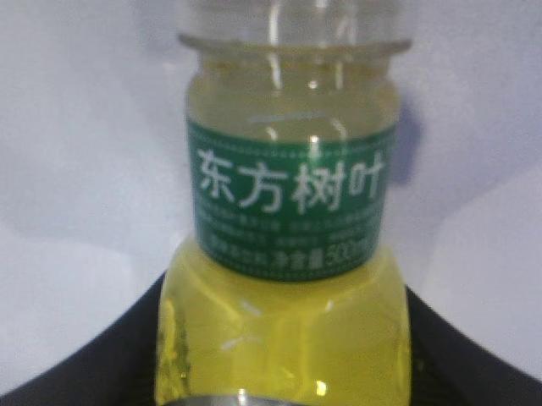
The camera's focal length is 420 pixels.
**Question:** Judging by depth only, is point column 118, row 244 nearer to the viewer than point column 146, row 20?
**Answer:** No

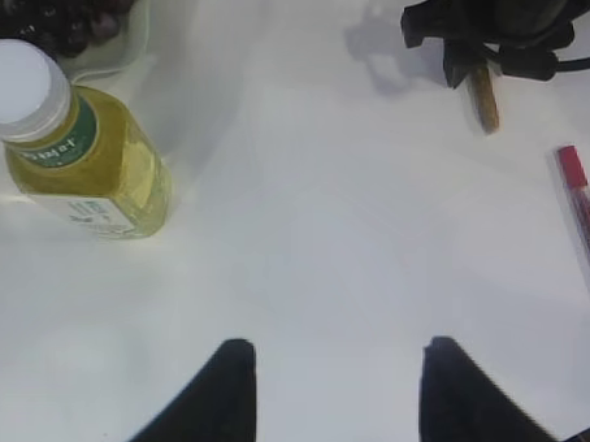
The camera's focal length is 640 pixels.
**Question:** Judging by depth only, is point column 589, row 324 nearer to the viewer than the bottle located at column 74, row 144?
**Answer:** No

